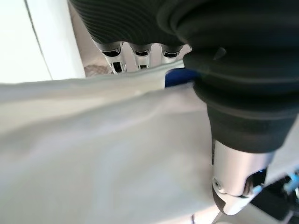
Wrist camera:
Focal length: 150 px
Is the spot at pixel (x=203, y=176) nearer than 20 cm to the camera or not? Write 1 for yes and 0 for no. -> 1
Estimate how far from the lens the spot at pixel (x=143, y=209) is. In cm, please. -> 12.0 cm.
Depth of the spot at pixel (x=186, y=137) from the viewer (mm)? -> 141 mm.
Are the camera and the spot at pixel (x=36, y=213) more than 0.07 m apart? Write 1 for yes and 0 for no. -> 1
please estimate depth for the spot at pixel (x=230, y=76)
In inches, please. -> 2.3 in.
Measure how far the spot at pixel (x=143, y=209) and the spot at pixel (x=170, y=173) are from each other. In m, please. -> 0.036 m.
